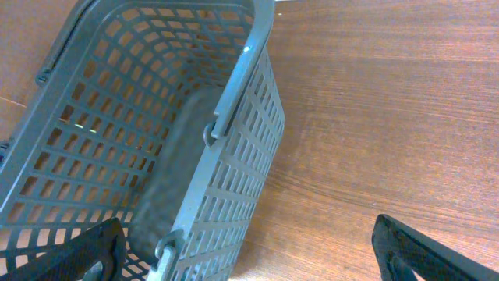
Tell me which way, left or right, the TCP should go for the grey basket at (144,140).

left

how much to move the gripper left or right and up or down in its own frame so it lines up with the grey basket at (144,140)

left by 0.204 m and down by 0.141 m

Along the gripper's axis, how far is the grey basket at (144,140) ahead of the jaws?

0.364 m

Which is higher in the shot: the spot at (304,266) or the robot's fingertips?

the robot's fingertips

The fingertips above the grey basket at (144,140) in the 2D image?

no

